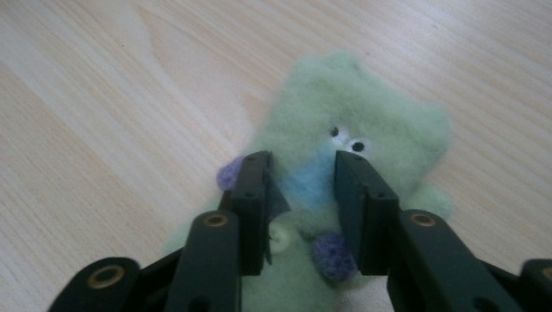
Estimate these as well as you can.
In this image, the depth of point (275, 298) is roughly 0.084 m.
The distance separating point (34, 215) and point (54, 39) is roughly 0.094 m.
The Euclidean distance from point (267, 272) to point (259, 280) measures 0.003 m.
From the camera's viewpoint, the closer of point (418, 202) and point (54, 39) is point (418, 202).
The z-distance from the camera to point (224, 159) is 0.125 m.
The camera depth at point (267, 272) is 0.087 m.
The distance from the camera to point (259, 280) comes out to 0.086 m.
The z-distance from the camera to point (34, 215) is 0.111 m.
